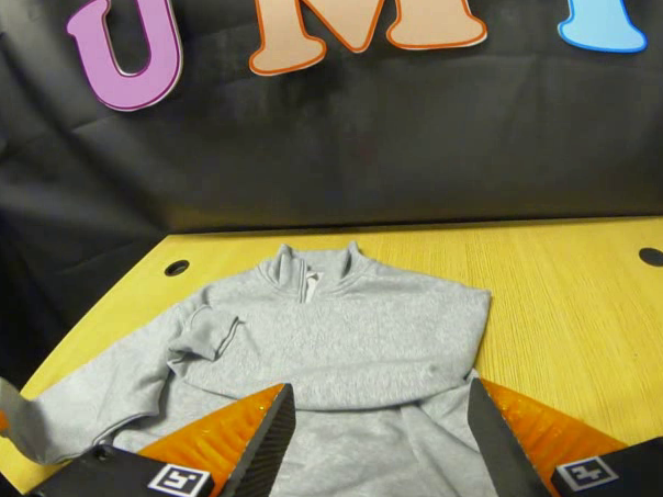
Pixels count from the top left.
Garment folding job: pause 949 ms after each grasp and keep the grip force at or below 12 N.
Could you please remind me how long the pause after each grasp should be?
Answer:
949 ms
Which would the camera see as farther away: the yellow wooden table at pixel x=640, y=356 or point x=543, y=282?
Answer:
point x=543, y=282
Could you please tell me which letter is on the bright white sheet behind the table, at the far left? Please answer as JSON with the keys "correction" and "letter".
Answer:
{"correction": "The sheet behind the table is black, not bright white.", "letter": "A purple letter that looks like a U or J, with its top cut off"}
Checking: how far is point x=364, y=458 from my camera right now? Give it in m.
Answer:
0.243
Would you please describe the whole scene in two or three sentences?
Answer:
A grey sweatshirt with a zip neck lies partly folded on a yellow wood-grain table, with one sleeve stretched out to the left. Two gripper fingers with orange pads and black-and-white square markers reach in from the bottom of the view. Behind the table hangs a dark sheet with large colourful letters on it.
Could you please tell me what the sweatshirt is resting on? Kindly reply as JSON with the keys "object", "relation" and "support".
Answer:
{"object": "sweatshirt", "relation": "on", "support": "table"}
